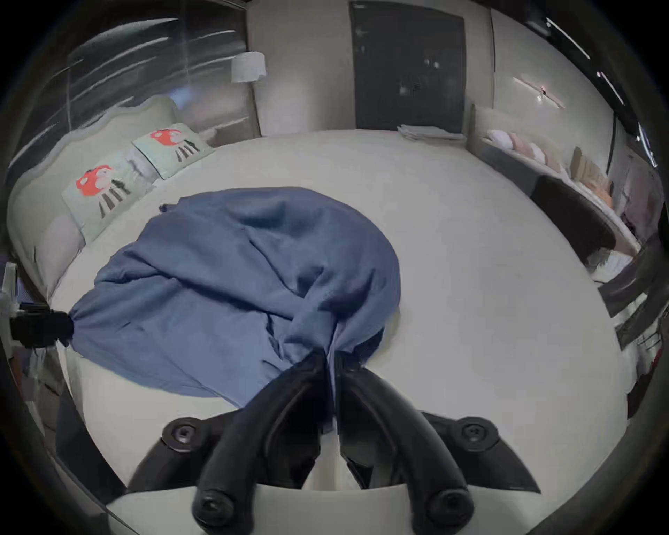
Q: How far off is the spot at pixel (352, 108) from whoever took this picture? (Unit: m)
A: 1.984 m
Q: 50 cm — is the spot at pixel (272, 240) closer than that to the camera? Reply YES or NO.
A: YES
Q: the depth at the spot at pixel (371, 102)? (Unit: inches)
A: 74.3 in
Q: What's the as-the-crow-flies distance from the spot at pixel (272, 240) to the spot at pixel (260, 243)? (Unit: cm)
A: 1.4 cm
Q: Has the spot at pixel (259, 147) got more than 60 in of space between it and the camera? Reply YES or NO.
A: NO
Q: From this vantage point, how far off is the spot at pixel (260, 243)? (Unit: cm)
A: 21.7 cm
